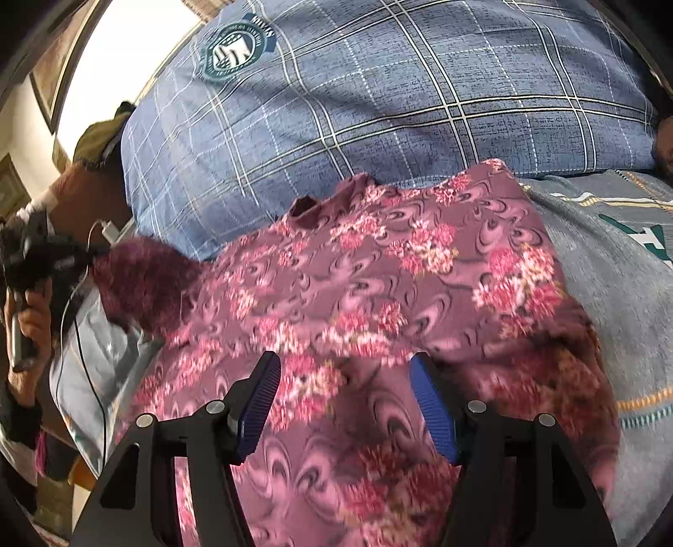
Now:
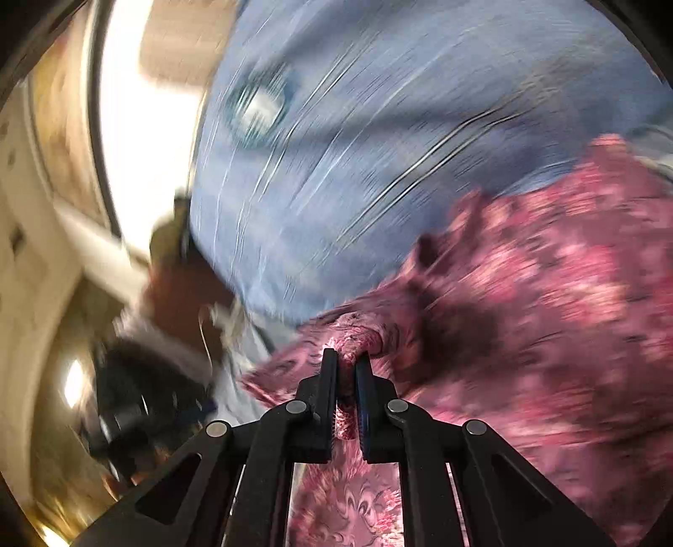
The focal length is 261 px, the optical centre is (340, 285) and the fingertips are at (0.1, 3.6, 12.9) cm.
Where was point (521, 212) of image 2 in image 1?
[397, 197]
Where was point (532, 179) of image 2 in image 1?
[420, 181]
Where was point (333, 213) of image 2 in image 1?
[245, 155]
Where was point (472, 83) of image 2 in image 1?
[400, 91]
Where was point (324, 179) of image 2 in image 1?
[252, 125]
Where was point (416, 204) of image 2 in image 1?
[312, 169]
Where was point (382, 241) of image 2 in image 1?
[274, 191]
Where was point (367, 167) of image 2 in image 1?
[289, 127]
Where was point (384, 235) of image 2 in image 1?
[277, 186]
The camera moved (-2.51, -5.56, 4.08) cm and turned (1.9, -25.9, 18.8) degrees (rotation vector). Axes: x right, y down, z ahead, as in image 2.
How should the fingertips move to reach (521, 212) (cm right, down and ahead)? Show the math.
In image 1: (397, 197)
Lens distortion: too large to triangulate
Depth: about 19.2 cm
Right of the camera: about 16.8 cm
Down from the camera: about -6.8 cm
Offset = (right, down, depth) - fingertips = (16.8, -6.8, 19.2) - (0.1, 3.6, 12.9) = (16.7, -10.4, 6.3) cm
Between the fingers? no
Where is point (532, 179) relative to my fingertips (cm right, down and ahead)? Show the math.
In image 1: (420, 181)
Lens distortion: too large to triangulate
Depth: about 19.3 cm
Right of the camera: about 19.4 cm
Down from the camera: about -10.7 cm
Offset = (right, down, depth) - fingertips = (19.4, -10.7, 19.3) - (0.1, 3.6, 12.9) = (19.3, -14.3, 6.4) cm
Between the fingers? no
